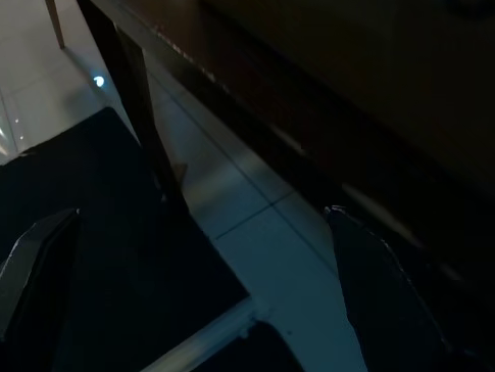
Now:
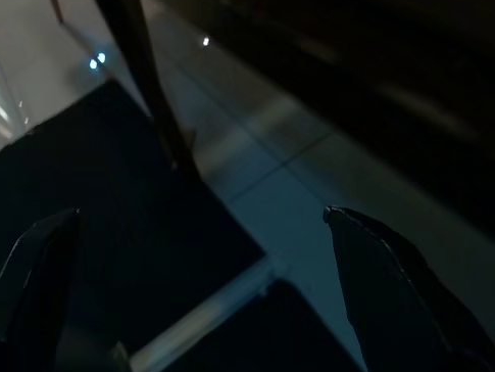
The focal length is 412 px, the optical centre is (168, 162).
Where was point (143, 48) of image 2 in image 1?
[139, 86]
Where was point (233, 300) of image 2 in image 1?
[213, 341]
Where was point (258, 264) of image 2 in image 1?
[241, 305]
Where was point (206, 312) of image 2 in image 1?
[186, 351]
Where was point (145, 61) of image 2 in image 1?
[140, 98]
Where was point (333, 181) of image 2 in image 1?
[319, 224]
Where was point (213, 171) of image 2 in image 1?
[202, 206]
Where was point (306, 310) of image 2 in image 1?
[286, 355]
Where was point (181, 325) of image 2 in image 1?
[159, 363]
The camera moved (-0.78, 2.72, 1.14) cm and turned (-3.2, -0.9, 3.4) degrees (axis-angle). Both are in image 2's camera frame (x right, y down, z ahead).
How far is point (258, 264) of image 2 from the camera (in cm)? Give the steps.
In image 1: (241, 305)
Lens distortion: small
Corrected for the turn = (241, 305) rotated by (3.2, 0.9, -3.4) degrees = (254, 275)
Disparity in y = 275 - 264 = 11 px
Pixels from centre = 275 - 162 = 113 px
Depth = (focal length * move down - pixels from centre * move ahead) / disparity = (412 * 2.72 - 113 * 1.14) / 11 = (1120.64 - 128.82) / 11 = 991.82 / 11 = 90.2 cm
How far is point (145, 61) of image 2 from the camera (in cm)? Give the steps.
In image 1: (140, 98)
Lens distortion: small
Corrected for the turn = (140, 98) rotated by (3.2, 0.9, -3.4) degrees = (142, 76)
Disparity in y = 76 - 61 = 15 px
Pixels from centre = 76 - 162 = -86 px
Depth = (focal length * move down - pixels from centre * move ahead) / disparity = (412 * 2.72 - (-86) * 1.14) / 15 = (1120.64 - (-98.04)) / 15 = 1218.68 / 15 = 81.2 cm
